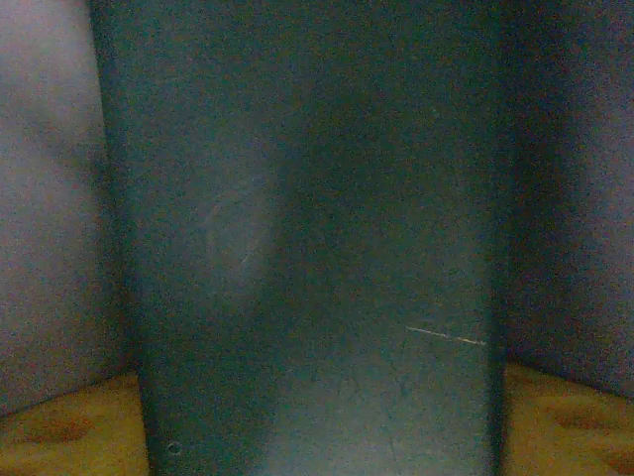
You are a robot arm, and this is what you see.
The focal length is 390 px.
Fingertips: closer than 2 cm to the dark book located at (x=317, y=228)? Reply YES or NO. NO
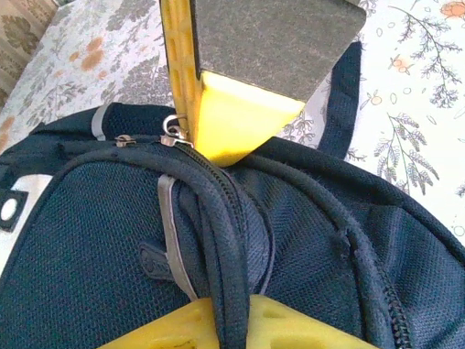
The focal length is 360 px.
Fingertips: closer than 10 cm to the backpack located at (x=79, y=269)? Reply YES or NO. YES
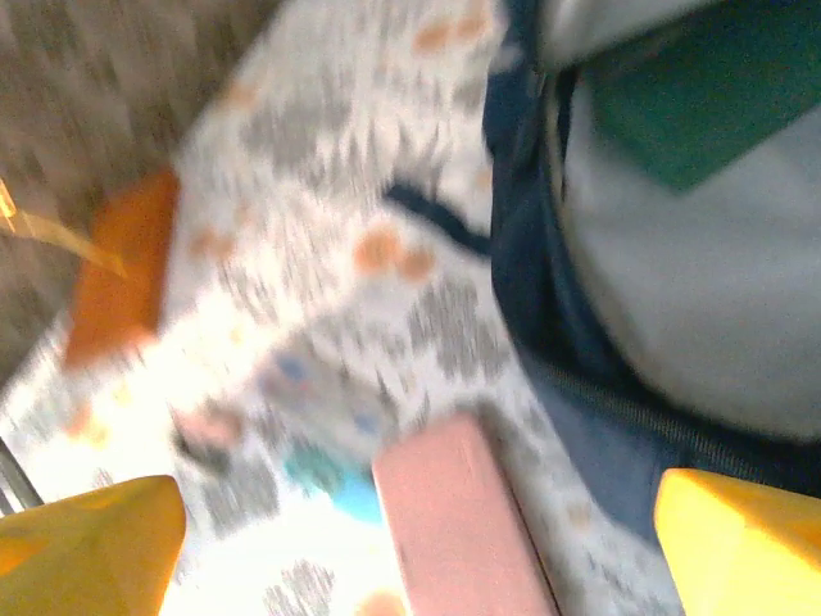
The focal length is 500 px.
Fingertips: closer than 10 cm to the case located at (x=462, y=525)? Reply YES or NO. NO
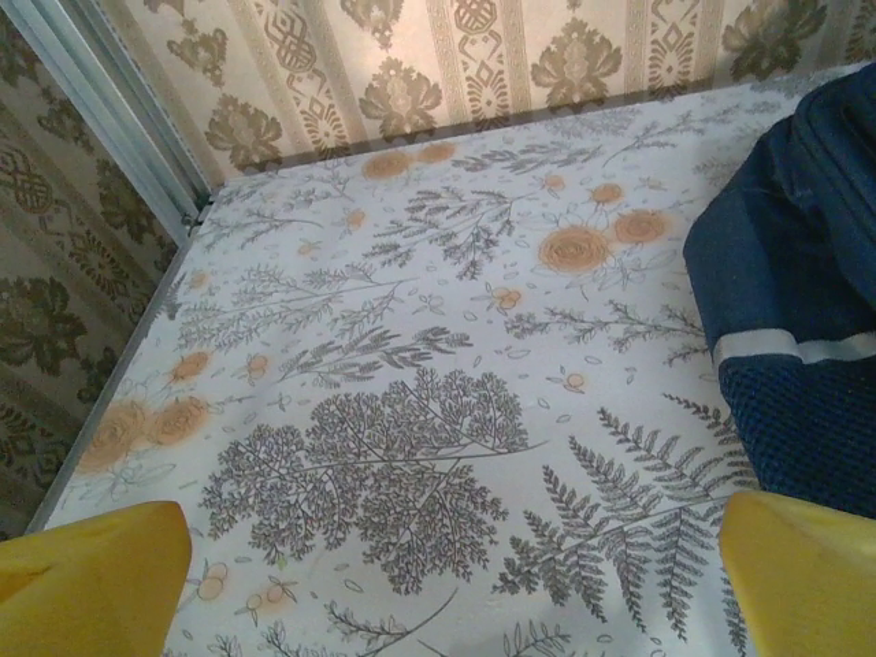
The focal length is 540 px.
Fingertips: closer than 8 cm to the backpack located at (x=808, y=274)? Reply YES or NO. NO
